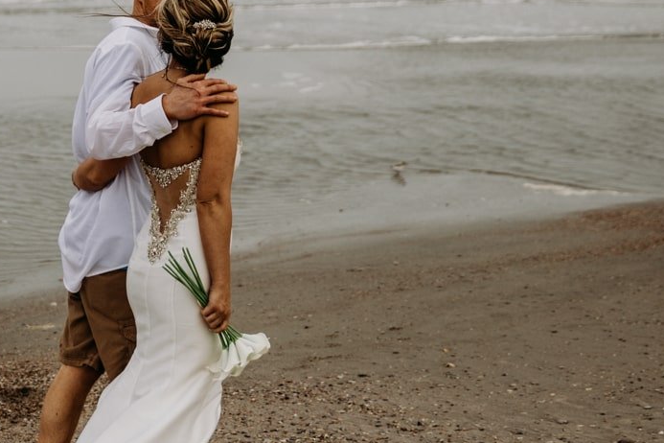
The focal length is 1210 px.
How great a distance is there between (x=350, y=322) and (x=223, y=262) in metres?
2.82

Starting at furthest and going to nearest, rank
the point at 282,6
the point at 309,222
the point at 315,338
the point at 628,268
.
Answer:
the point at 282,6, the point at 309,222, the point at 628,268, the point at 315,338

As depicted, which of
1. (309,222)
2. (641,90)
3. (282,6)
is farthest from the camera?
(282,6)

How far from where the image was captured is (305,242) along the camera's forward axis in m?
8.08

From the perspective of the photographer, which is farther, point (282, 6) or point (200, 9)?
point (282, 6)

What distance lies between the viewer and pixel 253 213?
882cm

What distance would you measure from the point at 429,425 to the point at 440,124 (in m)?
7.35

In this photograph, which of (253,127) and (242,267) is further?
(253,127)

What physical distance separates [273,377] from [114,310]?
1.98 meters

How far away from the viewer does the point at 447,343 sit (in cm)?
603

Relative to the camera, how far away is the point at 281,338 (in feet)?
20.2

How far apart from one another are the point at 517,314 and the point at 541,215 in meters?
2.47

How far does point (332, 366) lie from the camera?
5707 mm

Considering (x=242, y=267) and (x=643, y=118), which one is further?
(x=643, y=118)

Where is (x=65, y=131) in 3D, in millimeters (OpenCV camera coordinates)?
(-2481, -832, 11058)

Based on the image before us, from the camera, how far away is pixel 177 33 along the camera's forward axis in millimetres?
3384

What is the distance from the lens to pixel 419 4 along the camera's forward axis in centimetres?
2505

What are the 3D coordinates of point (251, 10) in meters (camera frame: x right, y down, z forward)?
(-1.55, -4.09, 23.19)

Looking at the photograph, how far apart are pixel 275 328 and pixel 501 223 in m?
2.74

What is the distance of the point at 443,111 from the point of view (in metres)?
12.7

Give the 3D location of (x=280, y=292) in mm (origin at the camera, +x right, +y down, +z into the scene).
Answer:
(-299, 404, 6925)

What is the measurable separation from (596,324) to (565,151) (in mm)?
4973

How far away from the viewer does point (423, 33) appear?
65.5 feet
